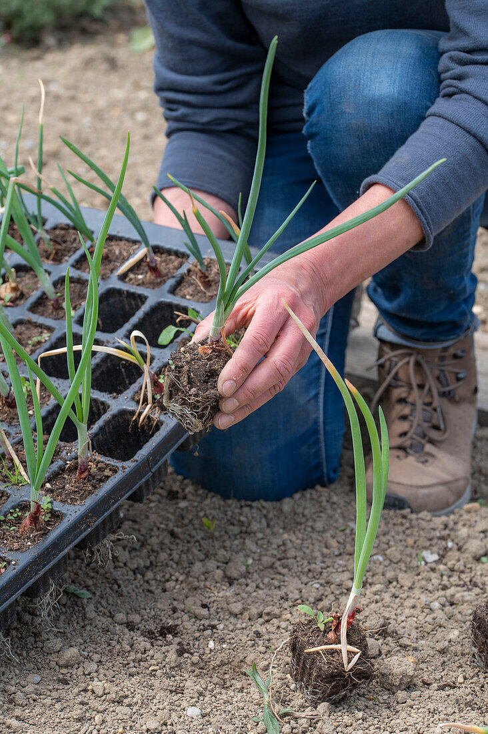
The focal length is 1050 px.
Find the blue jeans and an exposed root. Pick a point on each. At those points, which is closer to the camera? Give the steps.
Blue jeans: at (403, 291), depth: about 110.0 cm
Exposed root: at (195, 383), depth: about 79.9 cm
Compare the depths: 79.9 < 110.0
Answer: exposed root
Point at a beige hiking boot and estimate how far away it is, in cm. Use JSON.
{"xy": [428, 424], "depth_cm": 112.4}
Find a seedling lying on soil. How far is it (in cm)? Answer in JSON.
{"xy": [363, 553], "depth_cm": 75.8}
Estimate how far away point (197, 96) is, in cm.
115.7
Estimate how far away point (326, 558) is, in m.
0.999
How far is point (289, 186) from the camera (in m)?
1.205
